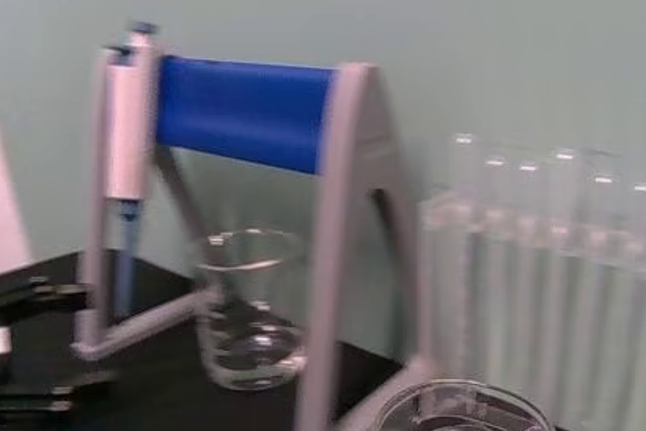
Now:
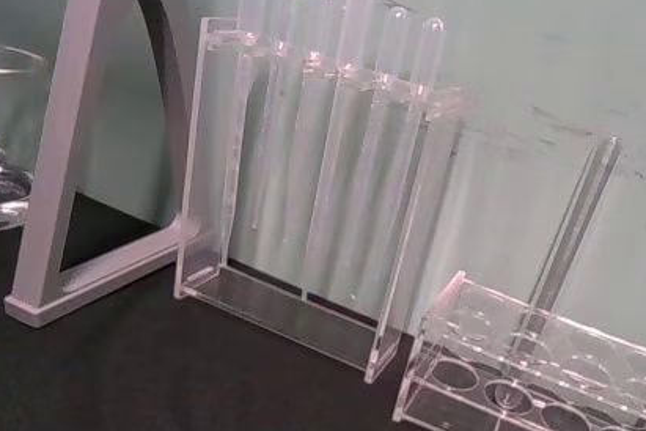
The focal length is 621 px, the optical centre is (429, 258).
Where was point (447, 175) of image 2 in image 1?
out of view
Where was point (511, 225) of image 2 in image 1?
out of view
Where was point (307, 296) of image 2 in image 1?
out of view
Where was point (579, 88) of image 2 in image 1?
out of view
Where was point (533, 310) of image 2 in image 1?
out of view
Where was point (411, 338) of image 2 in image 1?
out of view
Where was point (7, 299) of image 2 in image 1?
out of view
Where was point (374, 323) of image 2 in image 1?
out of view
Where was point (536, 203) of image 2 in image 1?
out of view
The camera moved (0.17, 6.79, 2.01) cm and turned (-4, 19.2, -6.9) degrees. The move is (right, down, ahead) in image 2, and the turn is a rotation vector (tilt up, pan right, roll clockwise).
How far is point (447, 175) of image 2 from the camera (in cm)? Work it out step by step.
Same point in image 1: out of view, so can't triangulate
Depth by eye: about 41.2 cm
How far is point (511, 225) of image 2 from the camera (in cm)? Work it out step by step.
Same point in image 1: out of view, so can't triangulate
Depth by eye: about 40.8 cm
